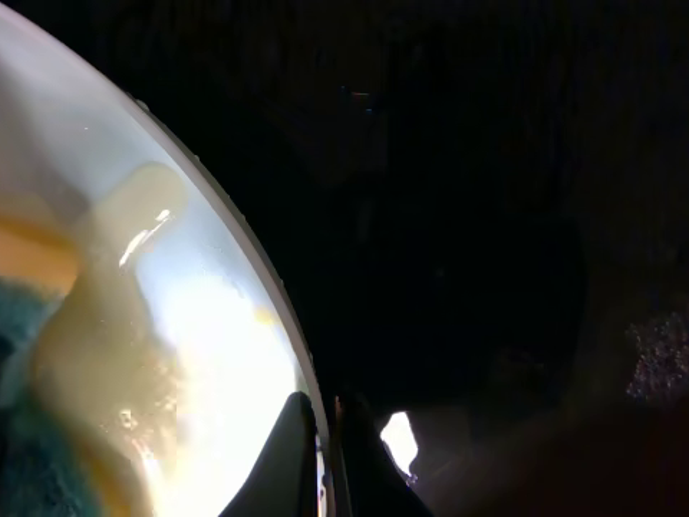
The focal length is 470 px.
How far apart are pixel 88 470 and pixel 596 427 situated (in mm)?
117

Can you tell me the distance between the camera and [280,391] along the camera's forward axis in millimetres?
98

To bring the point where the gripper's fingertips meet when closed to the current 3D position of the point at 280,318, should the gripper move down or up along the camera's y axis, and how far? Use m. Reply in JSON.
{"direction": "up", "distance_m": 0.023}

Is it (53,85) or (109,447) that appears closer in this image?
(53,85)

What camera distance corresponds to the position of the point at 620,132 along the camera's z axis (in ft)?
0.248

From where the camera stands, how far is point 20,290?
10.2cm

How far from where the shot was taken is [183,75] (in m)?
0.083

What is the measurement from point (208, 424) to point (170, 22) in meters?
0.083

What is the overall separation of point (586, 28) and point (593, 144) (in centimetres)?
1.7

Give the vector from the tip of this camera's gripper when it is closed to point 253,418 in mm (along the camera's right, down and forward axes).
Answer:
(-13, 1, 7)

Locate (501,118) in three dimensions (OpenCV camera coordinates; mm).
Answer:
(25, -23, 78)

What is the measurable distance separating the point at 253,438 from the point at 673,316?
8.5 cm

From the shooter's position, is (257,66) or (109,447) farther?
(109,447)

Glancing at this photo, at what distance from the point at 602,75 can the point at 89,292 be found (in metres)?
0.106

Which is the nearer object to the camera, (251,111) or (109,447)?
(251,111)

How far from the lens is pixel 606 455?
0.096 m

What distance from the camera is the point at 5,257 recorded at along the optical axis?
0.100 metres

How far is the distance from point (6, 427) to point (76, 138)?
0.248ft

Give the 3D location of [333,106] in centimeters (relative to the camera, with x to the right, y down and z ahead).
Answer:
(-0.2, -2.6, 8.1)

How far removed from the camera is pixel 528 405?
0.310 feet

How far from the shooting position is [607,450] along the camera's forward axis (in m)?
0.095

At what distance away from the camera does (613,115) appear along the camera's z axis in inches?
2.95

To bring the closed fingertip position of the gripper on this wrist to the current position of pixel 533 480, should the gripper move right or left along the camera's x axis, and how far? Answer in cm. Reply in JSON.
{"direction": "right", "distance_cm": 4.7}

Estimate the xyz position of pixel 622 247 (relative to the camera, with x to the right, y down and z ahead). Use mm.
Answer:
(46, -2, 81)

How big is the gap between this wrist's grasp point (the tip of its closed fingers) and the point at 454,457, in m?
0.033
